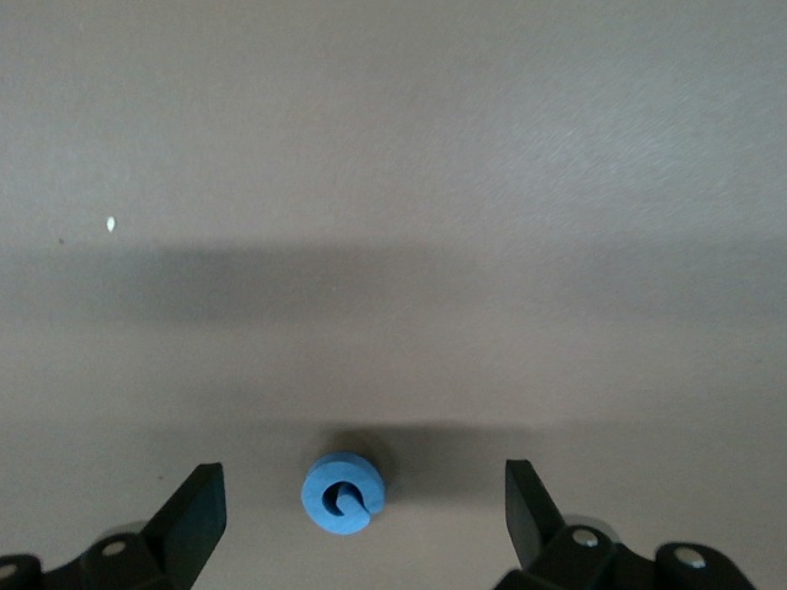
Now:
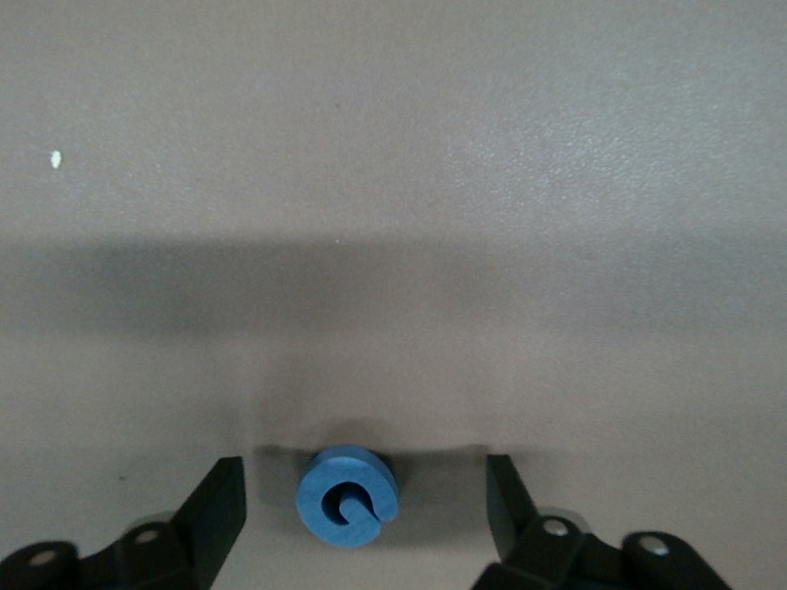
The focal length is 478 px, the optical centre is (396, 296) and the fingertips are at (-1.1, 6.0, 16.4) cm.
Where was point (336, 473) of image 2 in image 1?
[333, 474]
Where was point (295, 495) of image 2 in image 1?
[300, 489]
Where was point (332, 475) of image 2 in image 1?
[330, 475]
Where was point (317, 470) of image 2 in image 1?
[318, 471]
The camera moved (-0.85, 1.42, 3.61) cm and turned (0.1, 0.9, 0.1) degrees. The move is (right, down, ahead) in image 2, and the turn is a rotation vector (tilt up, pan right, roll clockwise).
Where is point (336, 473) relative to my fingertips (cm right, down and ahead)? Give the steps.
Same point in image 1: (333, 474)
Lens distortion: small
With the camera's turn undone = (333, 474) rotated by (-0.1, -0.9, -0.1) degrees = (326, 475)
Parallax in x = 326 - 336 = -10 px
Pixels from centre = 326 - 396 = -70 px
Depth = (focal length · move right - pixels from centre · move ahead) / parallax = (478 · (-0.85) - (-70) · 3.61) / (-10) = (-406.3 - (-252.7)) / (-10) = -153.6 / (-10) = 15.4 cm
Right of the camera = (x - centre x) · depth / focal length = (336 - 396) · 15.4 / 478 = -1.9 cm
Down from the camera = (y - centre y) · depth / focal length = (473 - 296) · 15.4 / 478 = 5.7 cm
From the fingertips = (right, down, depth) - fingertips = (-1.9, 5.7, 15.4) - (-1.1, 6.0, 16.4) = (-0.8, -0.3, -1.0) cm
If I closed now, would that point be between the fingertips? yes
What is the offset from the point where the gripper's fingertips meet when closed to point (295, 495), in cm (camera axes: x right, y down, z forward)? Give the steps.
Same point in image 1: (300, 489)
Lens distortion: small
With the camera's turn undone = (300, 489) rotated by (-0.1, -0.9, -0.1) degrees = (292, 491)
Parallax in y = 491 - 495 = -4 px, too small to triangulate
Depth ≈ 14.9 cm
Right of the camera = (x - centre x) · depth / focal length = (295 - 396) · 14.9 / 478 = -3.1 cm
Down from the camera = (y - centre y) · depth / focal length = (495 - 296) · 14.9 / 478 = 6.2 cm
From the fingertips = (right, down, depth) - fingertips = (-3.1, 6.2, 14.9) - (-1.1, 6.0, 16.4) = (-2.0, 0.2, -1.5) cm
If I closed now, would that point be between the fingertips? maybe
